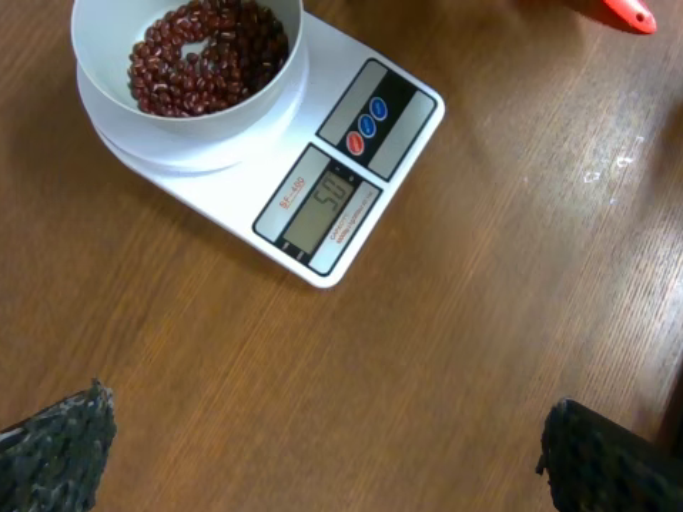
1. depth of the spot at (x=49, y=64)
Roughly is fine. Reply in plain English.
Seen from the camera, the spot at (x=49, y=64) lies at a depth of 32 cm.
2. How far does the spot at (x=114, y=171) lie from the point of view of this shot? Roughly is fine. Reply in plain English.
The image puts the spot at (x=114, y=171) at a depth of 31 cm.
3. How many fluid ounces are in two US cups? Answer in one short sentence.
Two US cups hold 16 US fluid ounces.
4. How far does the spot at (x=314, y=344) lie from the point of view of this shot? Roughly is fine. Reply in plain English.
From where the picture was taken, the spot at (x=314, y=344) is about 29 cm away.
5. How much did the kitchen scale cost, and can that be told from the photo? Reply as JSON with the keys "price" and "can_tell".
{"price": null, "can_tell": false}
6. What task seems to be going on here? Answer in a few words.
Weighing beans on a kitchen scale.
7. Where along the depth axis is the scale near (x=350, y=171), counting from the camera? Roughly is fine. Reply in plain English.
The distance between the lens and the scale near (x=350, y=171) is 29 cm.
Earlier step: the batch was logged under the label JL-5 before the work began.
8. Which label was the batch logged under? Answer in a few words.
Label JL-5.
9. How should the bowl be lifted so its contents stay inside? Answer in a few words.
Keep it level and lift slowly.
